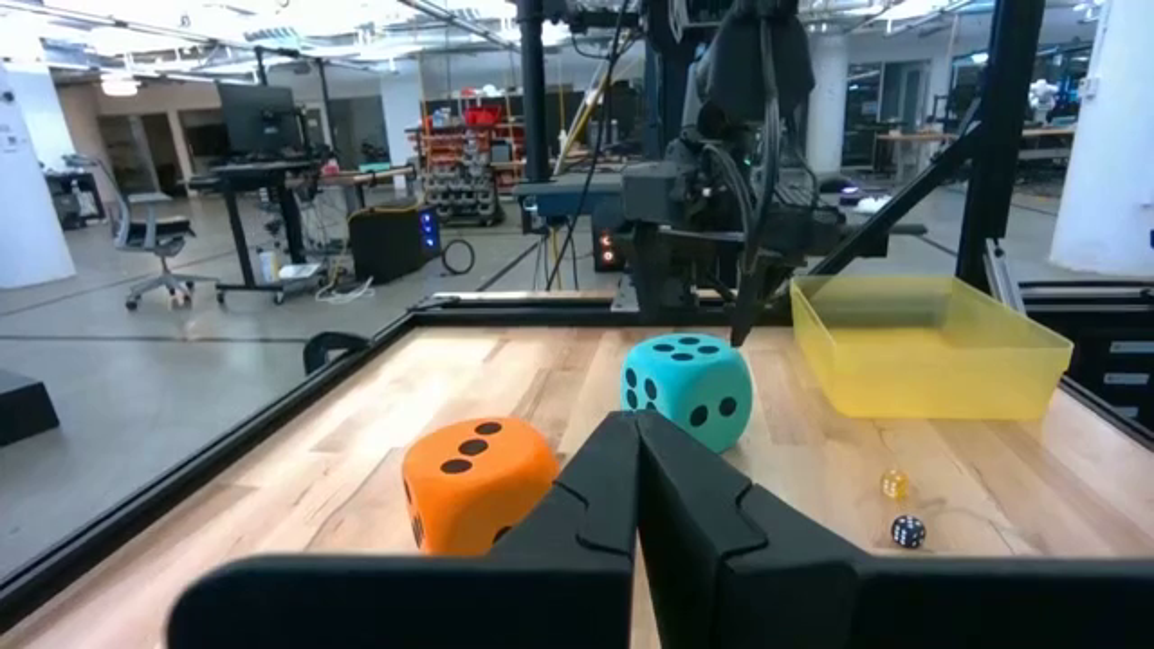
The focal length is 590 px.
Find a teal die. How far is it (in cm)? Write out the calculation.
Position in the image: (687, 381)
Opposite edges: (629, 353), (750, 410)
Span in the image = sqrt((750 - 629)**2 + (410 - 353)**2) = 134 px
Physical span ~ 10.5 cm
Depth = focal length * physical span / span in the image = 590 * 10.5 / 134 = 46.2 cm
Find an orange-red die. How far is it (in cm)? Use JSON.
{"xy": [478, 469], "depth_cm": 31.6}
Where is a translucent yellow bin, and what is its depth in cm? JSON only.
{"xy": [970, 375], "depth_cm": 48.6}
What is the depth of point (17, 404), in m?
2.534
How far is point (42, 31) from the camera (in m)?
4.574
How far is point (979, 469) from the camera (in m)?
0.425
